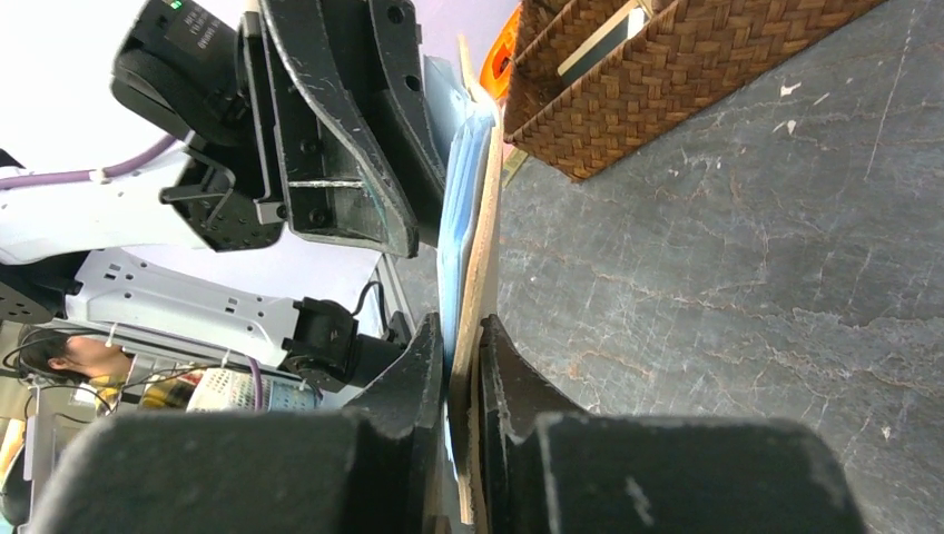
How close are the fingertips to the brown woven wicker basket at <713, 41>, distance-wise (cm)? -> 23.1 centimeters
